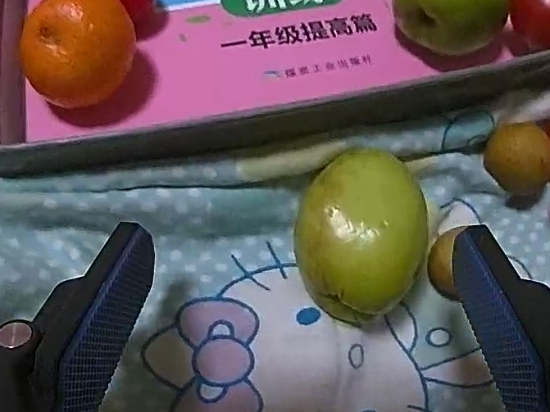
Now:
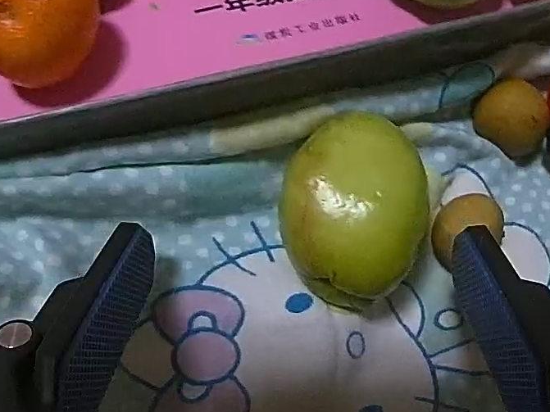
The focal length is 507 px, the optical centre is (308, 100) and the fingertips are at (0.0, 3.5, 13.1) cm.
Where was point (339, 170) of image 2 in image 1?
[351, 199]
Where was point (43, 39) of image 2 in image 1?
[86, 66]
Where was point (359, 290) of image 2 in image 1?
[363, 306]
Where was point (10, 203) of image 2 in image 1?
[48, 215]
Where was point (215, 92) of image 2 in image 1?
[243, 125]
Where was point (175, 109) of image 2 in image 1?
[206, 138]
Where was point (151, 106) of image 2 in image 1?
[185, 135]
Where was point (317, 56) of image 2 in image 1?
[336, 99]
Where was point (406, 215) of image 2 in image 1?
[407, 242]
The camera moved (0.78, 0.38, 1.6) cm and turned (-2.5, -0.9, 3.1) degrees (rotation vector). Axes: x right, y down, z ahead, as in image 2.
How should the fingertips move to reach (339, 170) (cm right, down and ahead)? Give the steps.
In image 1: (351, 199)
Lens distortion: small
Without the rotation = (351, 199) rotated by (2.5, 0.9, -3.1) degrees = (363, 174)
Shift in x = 363 - 339 = 24 px
Pixels from centre = 363 - 308 = 55 px
Depth = (focal length * move right - pixels from centre * move ahead) / shift = (507 * 0.78 - 55 * 1.6) / 24 = (395.46 - 88) / 24 = 307.46 / 24 = 12.8 cm
Right of the camera = (x - centre x) * depth / focal length = (339 - 308) * 12.8 / 507 = 0.8 cm
Down from the camera = (y - centre y) * depth / focal length = (170 - 100) * 12.8 / 507 = 1.8 cm
From the fingertips = (right, down, depth) - fingertips = (0.8, 1.8, 12.8) - (0.0, 3.5, 13.1) = (0.8, -1.7, -0.3) cm
If I closed now, would that point be between the fingertips? maybe
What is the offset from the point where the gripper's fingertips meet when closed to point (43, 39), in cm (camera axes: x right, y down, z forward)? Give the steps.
In image 1: (86, 66)
Lens distortion: too large to triangulate
Estimated depth ~ 12.4 cm
Right of the camera ~ -7.2 cm
Down from the camera ~ -1.7 cm
From the fingertips = (right, down, depth) - fingertips = (-7.2, -1.7, 12.4) - (0.0, 3.5, 13.1) = (-7.2, -5.2, -0.7) cm
If I closed now, would that point be between the fingertips? no
